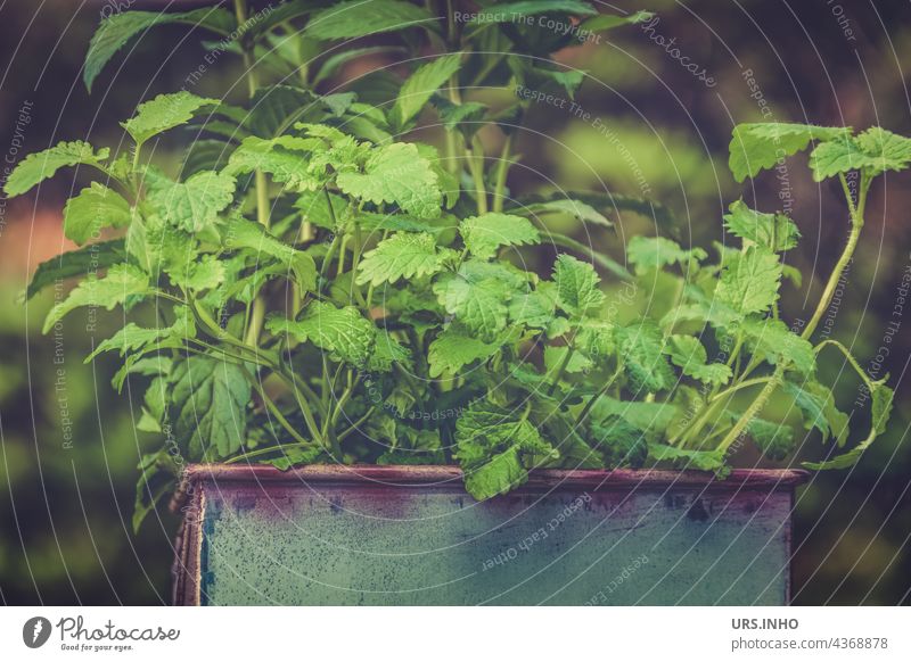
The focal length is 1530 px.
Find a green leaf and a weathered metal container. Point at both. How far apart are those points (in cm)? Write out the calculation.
Green leaf: at (141, 23), depth ≈ 73.8 cm
Weathered metal container: at (479, 538), depth ≈ 68.8 cm
Difference across the image ≈ 29.1 cm
Depth difference = 73.8 - 68.8 = 5.0 cm
Straight-line distance = √(difference across the image² + depth difference²) = √(29.1² + 5.0²) = 29.5 cm
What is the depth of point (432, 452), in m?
0.706
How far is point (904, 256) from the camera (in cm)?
79.5
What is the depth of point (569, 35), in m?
0.745
